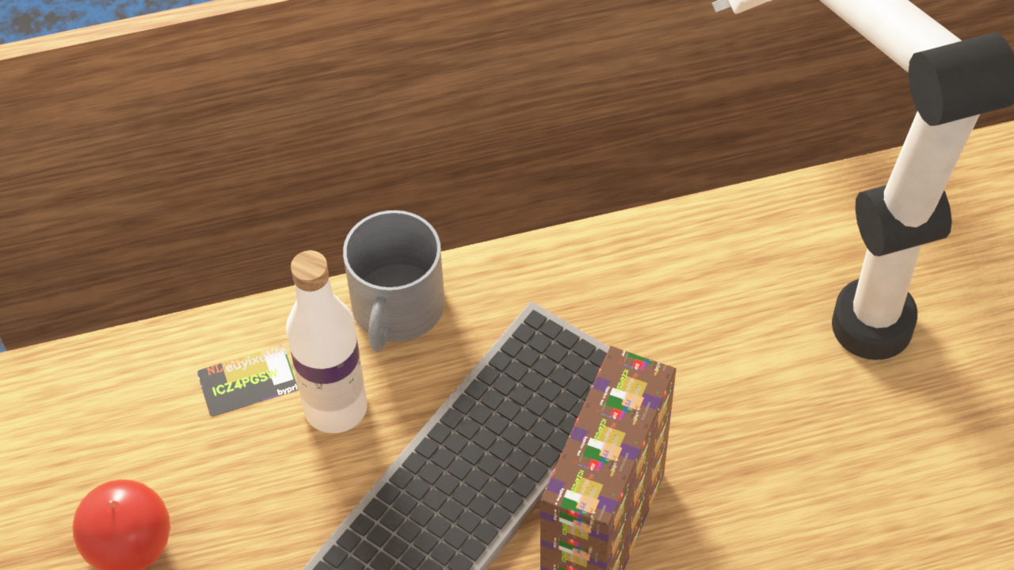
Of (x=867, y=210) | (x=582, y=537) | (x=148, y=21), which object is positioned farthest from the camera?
(x=148, y=21)

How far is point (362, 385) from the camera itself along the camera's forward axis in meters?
1.665

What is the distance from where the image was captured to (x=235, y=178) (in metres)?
2.018

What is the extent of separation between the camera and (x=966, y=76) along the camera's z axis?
137.0 cm

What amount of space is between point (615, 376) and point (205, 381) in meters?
0.436

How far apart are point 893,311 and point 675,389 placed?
0.214 metres

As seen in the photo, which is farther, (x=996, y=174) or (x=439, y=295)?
(x=996, y=174)

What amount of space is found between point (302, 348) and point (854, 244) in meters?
0.575

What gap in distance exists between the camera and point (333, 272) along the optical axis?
7.258 ft

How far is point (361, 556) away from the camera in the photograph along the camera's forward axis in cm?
159.9

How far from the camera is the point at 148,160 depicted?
195.4 centimetres

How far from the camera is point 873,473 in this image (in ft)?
5.433

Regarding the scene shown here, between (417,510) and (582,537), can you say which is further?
(417,510)

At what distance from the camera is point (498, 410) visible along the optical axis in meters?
1.680

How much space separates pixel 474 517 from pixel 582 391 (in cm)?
16.3

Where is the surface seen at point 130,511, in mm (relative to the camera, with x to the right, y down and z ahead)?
(-324, 194, 1563)

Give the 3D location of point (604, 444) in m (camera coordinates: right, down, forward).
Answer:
(0.078, 0.128, 1.463)
